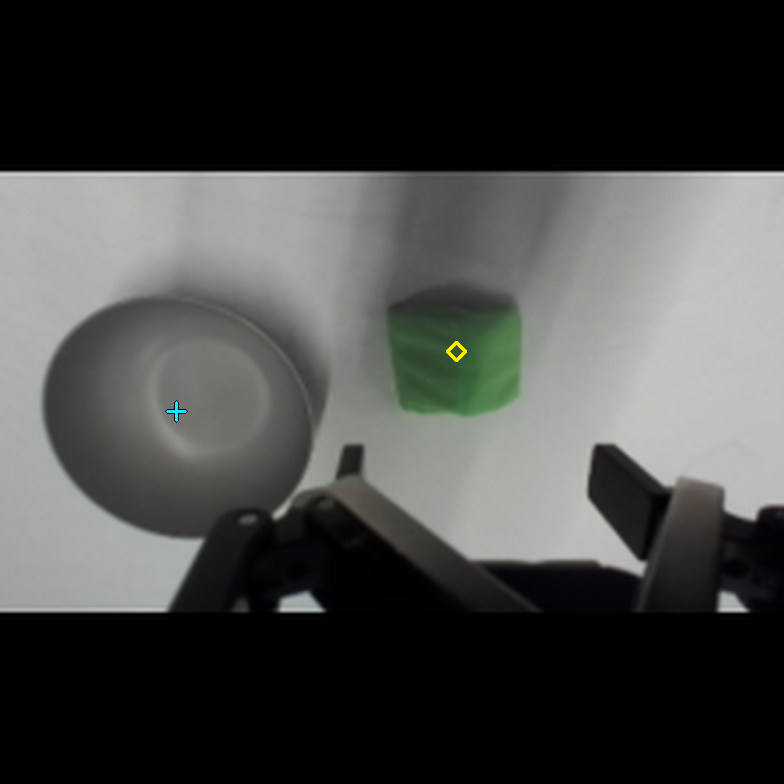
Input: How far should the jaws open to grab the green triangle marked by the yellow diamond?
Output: Approx. 9.8 cm.
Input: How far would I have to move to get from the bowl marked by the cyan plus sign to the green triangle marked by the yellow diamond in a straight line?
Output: Approx. 22.9 cm.
